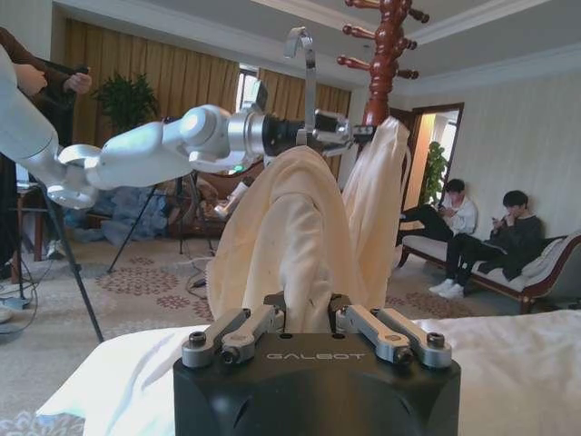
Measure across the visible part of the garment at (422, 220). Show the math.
Real size ~ 37.4 cm
Endpoints: (421, 205), (424, 236)
Apparent size = sqrt((424 - 421)**2 + (236 - 205)**2) = 31 px
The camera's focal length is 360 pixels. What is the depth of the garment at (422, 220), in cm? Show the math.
Distance = focal length * real size / apparent size = 360 * 37.4 / 31 = 434.3 cm
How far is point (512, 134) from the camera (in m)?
3.88
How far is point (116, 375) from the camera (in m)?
0.63
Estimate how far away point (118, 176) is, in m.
0.63
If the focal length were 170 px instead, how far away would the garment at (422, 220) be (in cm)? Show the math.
Distance = focal length * real size / apparent size = 170 * 37.4 / 31 = 205.1 cm
